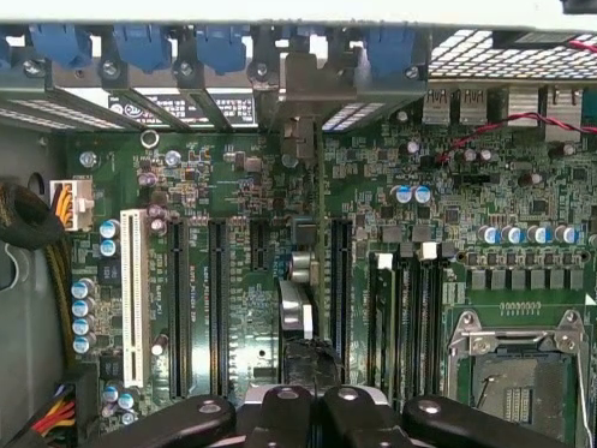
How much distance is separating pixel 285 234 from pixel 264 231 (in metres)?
0.011

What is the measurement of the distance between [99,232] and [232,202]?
6.8 centimetres

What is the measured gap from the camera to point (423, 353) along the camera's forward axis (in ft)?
0.810

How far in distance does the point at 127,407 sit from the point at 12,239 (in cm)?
11.1

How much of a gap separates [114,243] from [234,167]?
0.069 meters

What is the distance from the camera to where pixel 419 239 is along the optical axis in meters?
0.238

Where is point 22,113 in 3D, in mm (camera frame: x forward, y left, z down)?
(164, 99, -39)

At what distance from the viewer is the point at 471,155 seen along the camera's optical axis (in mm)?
229

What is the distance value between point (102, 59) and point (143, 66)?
13 millimetres

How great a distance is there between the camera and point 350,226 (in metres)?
0.234

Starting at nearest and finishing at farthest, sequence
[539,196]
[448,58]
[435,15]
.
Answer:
[435,15], [448,58], [539,196]

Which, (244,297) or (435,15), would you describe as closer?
(435,15)

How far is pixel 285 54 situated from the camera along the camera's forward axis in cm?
12.5

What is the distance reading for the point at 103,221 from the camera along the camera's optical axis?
23.2 cm

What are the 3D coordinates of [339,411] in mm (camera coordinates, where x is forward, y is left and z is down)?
(103, -9, 40)

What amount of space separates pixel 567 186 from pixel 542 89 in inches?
2.35

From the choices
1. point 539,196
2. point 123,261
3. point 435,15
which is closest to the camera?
point 435,15

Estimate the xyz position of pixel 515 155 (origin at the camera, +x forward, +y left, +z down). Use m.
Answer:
(0.243, -0.111, -0.035)

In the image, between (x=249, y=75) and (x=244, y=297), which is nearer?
(x=249, y=75)

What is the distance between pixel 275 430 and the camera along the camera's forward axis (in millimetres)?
93

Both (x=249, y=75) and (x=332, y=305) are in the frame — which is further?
(x=332, y=305)

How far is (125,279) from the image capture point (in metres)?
0.223

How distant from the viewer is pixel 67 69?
12.2cm
